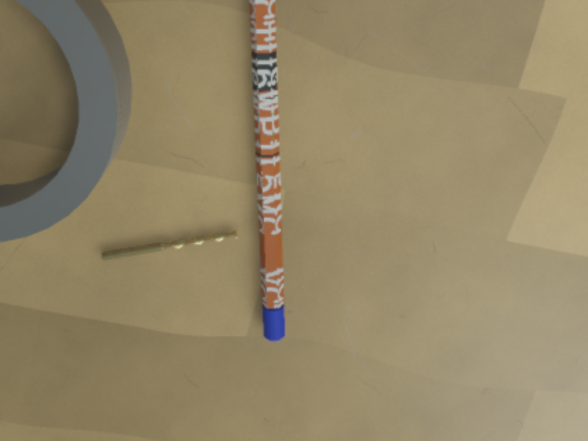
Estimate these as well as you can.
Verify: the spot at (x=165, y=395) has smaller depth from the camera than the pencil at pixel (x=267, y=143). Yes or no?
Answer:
No
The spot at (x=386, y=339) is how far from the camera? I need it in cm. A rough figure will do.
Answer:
32cm
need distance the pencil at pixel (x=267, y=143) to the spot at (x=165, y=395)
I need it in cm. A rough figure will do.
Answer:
12cm
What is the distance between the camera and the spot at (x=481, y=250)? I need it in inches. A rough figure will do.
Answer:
12in
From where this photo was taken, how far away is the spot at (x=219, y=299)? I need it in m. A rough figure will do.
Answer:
0.32m
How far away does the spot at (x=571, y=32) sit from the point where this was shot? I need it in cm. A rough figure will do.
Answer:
28cm
